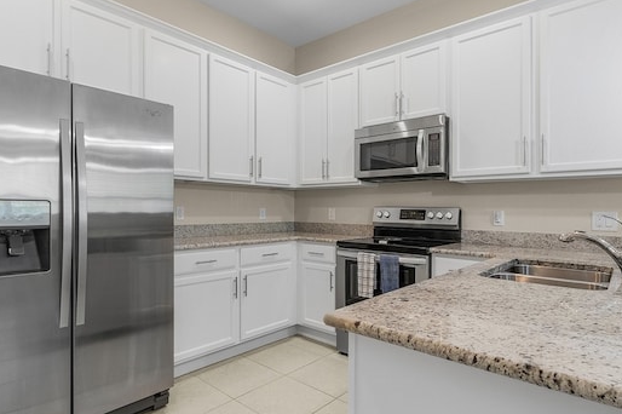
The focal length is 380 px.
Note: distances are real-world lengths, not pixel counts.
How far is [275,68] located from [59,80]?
226 cm

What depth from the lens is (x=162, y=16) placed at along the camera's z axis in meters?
3.07

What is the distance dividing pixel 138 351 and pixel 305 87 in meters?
2.74

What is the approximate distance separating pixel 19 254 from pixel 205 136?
1.57m

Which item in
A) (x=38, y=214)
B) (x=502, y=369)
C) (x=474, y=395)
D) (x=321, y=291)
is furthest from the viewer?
(x=321, y=291)

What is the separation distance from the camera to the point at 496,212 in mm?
2900

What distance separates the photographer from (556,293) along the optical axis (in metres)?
1.15

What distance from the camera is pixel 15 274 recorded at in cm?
163

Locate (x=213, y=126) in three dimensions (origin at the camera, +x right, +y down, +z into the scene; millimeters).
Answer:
(-784, -643, 3007)

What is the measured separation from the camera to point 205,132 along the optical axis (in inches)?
116

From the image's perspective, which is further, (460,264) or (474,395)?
(460,264)

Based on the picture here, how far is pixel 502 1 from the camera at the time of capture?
2.96 metres

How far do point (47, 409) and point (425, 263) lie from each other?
2276 mm

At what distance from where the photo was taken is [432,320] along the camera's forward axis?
34.4 inches

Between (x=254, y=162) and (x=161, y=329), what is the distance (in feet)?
5.46

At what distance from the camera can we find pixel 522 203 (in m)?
2.80

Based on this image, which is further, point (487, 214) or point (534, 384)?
point (487, 214)

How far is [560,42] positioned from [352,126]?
5.07 feet

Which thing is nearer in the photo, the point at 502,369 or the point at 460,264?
the point at 502,369

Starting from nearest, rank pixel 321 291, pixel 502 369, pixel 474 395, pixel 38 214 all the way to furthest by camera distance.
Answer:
pixel 502 369 → pixel 474 395 → pixel 38 214 → pixel 321 291

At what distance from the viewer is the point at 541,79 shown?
2449 millimetres

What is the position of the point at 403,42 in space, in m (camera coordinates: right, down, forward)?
(0.72, -1.28, 3.02)

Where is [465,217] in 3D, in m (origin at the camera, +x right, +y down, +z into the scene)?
(1.22, 0.08, 3.05)
